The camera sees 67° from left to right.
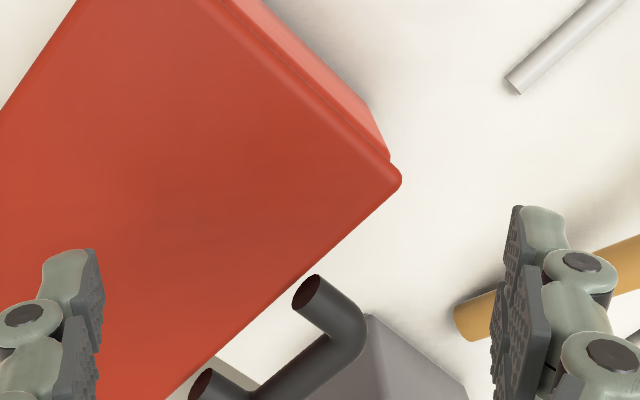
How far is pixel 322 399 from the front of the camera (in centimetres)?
34.2

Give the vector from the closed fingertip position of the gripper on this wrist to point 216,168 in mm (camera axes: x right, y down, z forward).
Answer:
(-37, -34, 51)

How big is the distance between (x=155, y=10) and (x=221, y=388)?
17.9 cm

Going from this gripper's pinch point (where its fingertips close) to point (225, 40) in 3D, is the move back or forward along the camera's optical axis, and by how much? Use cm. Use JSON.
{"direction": "forward", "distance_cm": 3.0}

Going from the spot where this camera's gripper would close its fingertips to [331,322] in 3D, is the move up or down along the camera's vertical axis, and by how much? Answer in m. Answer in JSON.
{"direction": "down", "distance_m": 0.034}

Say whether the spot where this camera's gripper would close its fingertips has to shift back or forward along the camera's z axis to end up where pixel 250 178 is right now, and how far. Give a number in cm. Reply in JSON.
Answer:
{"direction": "forward", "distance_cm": 5.4}

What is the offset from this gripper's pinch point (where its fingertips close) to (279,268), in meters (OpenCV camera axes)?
(-0.013, 0.009, 0.073)

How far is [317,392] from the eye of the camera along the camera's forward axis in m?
0.352

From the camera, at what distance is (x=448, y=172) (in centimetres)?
32.4

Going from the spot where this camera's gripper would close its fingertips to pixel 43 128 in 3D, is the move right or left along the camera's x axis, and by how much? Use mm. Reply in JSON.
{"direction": "left", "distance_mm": 102}

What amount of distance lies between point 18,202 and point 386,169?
0.154m

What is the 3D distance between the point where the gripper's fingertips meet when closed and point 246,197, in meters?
0.067

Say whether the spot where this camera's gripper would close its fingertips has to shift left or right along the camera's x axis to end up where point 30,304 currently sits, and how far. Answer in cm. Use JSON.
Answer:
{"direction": "left", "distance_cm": 6.3}

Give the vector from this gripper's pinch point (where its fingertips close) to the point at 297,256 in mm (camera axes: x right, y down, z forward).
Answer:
(-5, 4, 71)

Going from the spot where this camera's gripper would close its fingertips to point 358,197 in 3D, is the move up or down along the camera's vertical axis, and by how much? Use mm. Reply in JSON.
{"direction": "up", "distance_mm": 23}

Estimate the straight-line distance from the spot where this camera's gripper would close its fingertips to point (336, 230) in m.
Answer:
0.067

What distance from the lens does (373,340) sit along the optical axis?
34.4 centimetres

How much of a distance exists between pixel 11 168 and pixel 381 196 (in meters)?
0.151

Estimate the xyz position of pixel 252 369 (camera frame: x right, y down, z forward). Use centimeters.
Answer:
(-5.6, 14.0, 39.6)

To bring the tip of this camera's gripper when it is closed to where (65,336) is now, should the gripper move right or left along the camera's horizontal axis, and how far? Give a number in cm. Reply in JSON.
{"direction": "left", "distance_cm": 5.1}
